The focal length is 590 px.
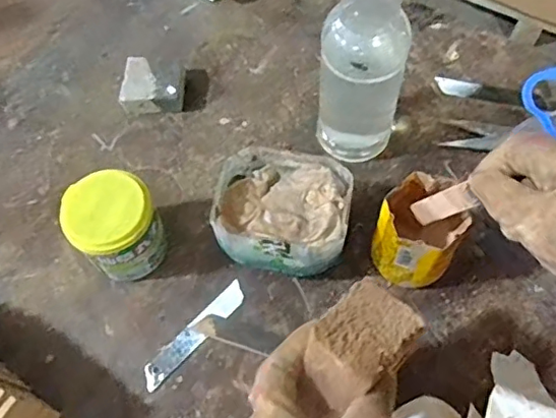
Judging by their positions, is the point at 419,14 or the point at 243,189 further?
the point at 419,14

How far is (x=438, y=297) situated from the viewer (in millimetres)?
465

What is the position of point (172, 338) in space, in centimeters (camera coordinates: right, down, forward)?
(-8.2, 10.0, 45.5)

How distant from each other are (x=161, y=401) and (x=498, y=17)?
56.44 inches

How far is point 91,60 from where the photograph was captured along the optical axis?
57.8 cm

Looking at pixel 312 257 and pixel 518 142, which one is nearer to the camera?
pixel 518 142

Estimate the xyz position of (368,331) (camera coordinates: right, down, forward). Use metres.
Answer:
(0.051, 0.069, 0.328)

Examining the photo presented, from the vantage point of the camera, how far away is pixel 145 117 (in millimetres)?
548

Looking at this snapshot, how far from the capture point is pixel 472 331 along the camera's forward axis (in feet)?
1.472

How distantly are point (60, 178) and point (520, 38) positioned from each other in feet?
4.405

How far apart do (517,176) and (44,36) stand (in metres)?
0.482

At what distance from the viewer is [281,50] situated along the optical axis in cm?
57.5

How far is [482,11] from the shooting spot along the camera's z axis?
1532 millimetres

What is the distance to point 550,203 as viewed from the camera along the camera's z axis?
1.025ft

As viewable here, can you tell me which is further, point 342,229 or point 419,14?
point 419,14

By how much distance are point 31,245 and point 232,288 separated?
177 millimetres

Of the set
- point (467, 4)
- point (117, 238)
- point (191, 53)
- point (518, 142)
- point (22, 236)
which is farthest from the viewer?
point (467, 4)

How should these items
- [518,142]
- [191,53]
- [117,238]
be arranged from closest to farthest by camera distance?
1. [518,142]
2. [117,238]
3. [191,53]

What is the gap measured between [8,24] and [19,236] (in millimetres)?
241

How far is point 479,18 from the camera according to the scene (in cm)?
154.7

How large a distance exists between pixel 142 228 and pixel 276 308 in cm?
12.3

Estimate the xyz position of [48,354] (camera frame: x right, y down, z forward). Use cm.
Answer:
(-17.7, 11.2, 45.2)

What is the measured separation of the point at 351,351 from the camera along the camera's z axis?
317 millimetres
